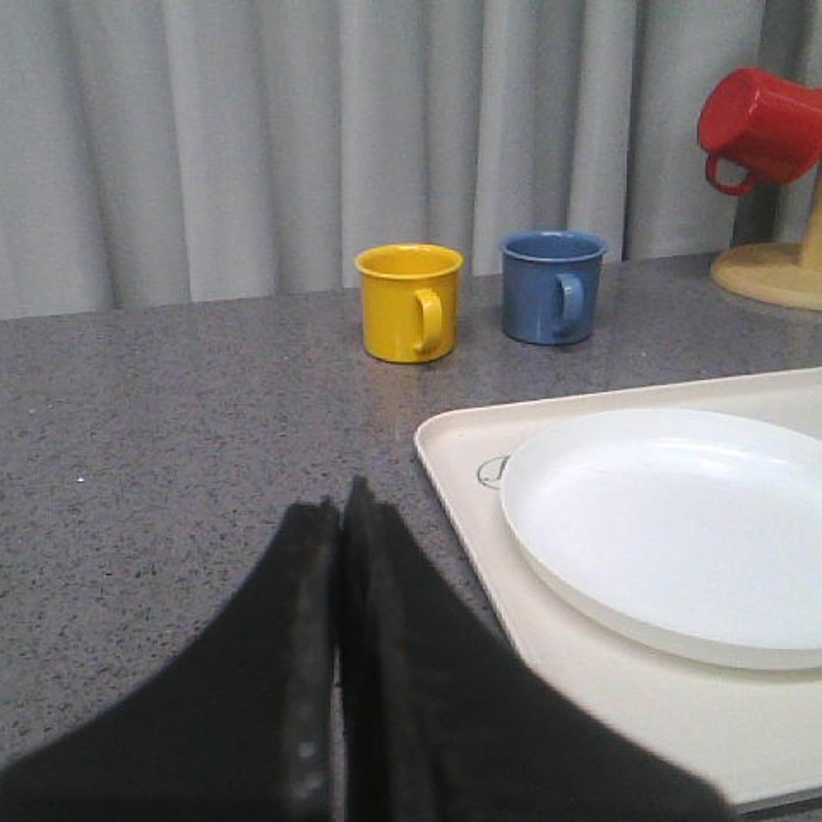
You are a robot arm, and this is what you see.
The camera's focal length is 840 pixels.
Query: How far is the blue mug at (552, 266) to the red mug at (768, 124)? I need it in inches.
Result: approx. 7.8 inches
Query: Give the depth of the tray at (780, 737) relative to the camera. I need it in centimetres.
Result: approx. 29.0 centimetres
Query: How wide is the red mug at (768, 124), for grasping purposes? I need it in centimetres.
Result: approx. 9.2 centimetres
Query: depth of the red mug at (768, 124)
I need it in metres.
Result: approx. 0.616 metres
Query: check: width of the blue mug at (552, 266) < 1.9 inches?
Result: no
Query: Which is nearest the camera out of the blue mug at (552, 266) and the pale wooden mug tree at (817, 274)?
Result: the blue mug
